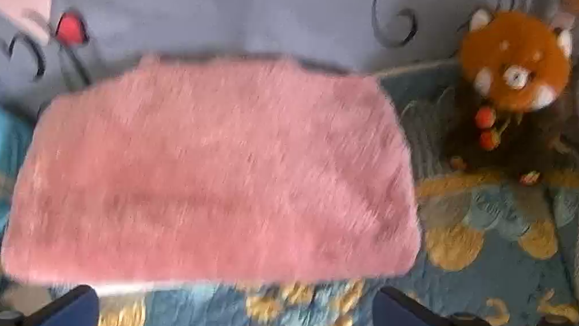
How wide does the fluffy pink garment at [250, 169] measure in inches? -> 10.7 inches
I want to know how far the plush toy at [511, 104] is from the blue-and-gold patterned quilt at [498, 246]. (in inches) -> 8.0 inches
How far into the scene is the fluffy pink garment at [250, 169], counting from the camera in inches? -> 20.0 inches
